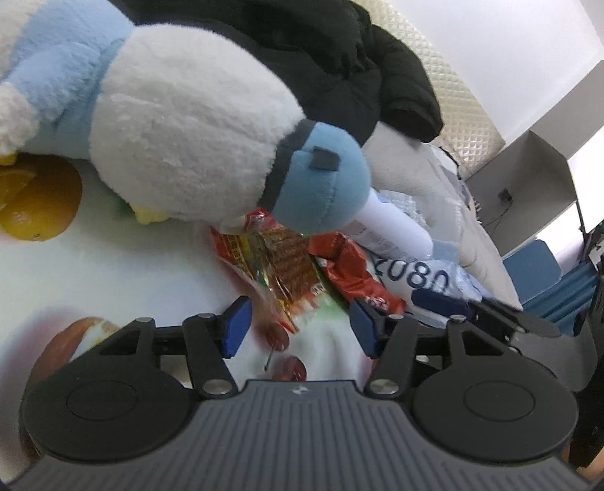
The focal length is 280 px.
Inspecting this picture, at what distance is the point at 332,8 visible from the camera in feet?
0.93

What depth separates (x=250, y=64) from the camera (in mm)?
114

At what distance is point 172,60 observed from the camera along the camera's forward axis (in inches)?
3.49

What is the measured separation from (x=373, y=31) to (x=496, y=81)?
147.8 cm

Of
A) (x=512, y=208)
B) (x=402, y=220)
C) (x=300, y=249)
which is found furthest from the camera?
(x=512, y=208)

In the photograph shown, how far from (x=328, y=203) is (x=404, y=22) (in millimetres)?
1683

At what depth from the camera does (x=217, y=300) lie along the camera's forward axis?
159mm

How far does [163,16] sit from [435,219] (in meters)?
0.46

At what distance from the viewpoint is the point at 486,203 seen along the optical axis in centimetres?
176.9

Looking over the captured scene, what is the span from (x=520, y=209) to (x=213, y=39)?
2182 mm

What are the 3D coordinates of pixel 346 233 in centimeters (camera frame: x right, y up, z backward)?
(4.4, 0.4, -27.3)

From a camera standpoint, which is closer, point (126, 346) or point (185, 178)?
point (126, 346)

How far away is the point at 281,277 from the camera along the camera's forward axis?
7.66 inches

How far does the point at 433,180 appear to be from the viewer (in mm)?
477

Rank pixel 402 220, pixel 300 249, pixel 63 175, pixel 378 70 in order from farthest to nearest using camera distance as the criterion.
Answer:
pixel 378 70, pixel 402 220, pixel 300 249, pixel 63 175

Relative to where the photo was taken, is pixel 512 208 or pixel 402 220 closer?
pixel 402 220

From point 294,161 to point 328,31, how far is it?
0.940ft

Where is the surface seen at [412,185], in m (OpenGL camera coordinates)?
(0.175, 0.082, -0.416)

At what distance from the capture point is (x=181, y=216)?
142mm

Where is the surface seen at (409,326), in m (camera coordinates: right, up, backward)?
(0.039, -0.032, -0.093)

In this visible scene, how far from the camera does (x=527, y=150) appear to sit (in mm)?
1459

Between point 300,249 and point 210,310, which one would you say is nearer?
point 210,310
